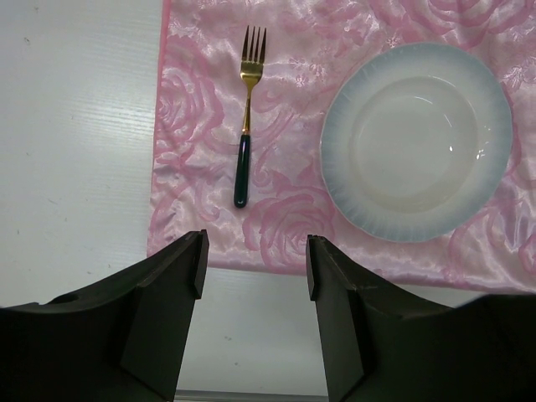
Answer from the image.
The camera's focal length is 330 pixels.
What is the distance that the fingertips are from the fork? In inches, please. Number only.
10.1

